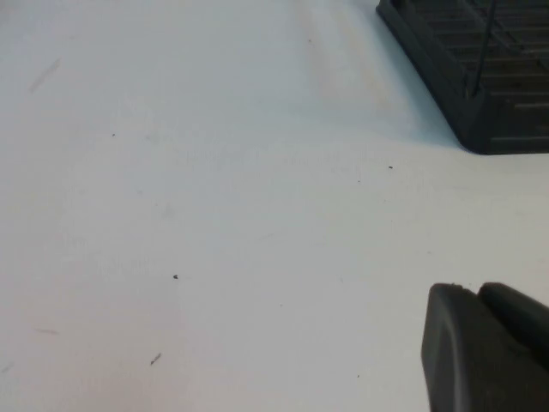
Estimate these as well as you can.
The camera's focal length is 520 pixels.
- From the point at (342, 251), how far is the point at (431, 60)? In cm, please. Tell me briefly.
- 21 centimetres
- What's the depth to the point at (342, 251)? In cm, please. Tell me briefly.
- 32 centimetres or so.
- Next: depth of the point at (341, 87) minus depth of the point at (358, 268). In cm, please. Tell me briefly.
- Estimated 15 centimetres.
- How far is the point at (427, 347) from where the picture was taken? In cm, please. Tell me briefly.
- 12 centimetres.
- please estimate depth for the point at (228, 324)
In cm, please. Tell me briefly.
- Approximately 27 centimetres.
